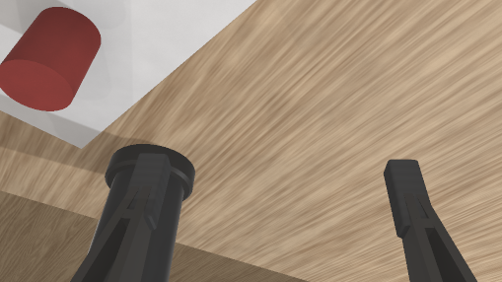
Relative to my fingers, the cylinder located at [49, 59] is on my left.
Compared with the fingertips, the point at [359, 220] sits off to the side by eleven centimetres to the right.
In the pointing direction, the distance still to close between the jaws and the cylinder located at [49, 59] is eleven centimetres.
